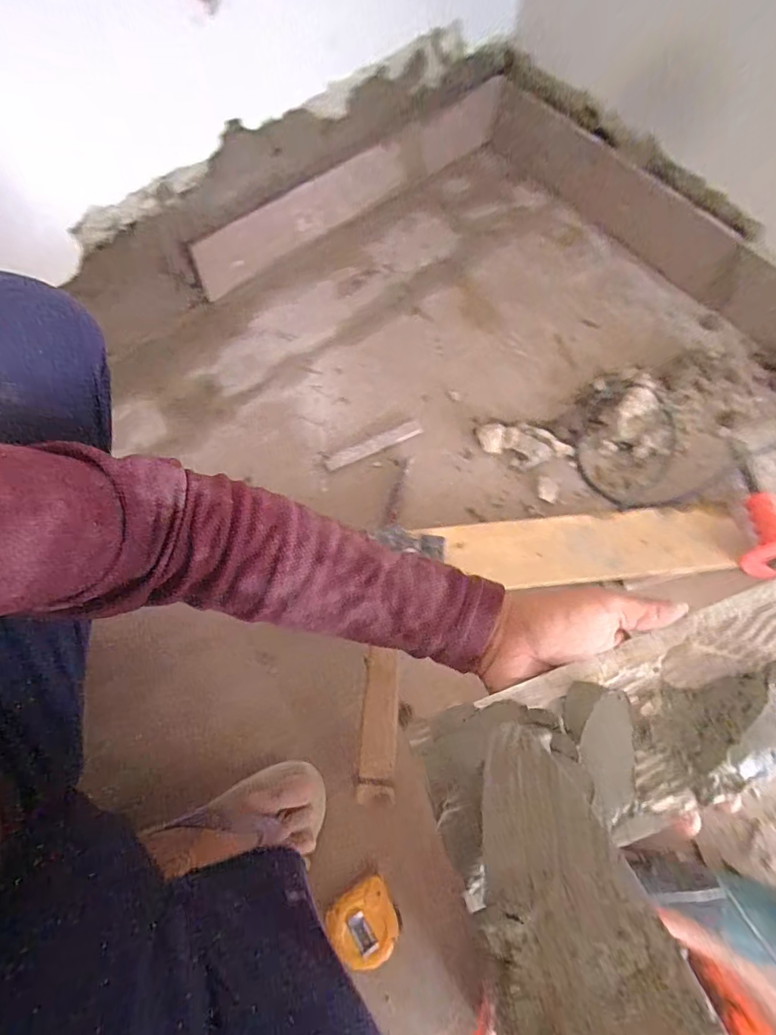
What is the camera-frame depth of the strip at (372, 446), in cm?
66.8
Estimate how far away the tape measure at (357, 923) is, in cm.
47.6
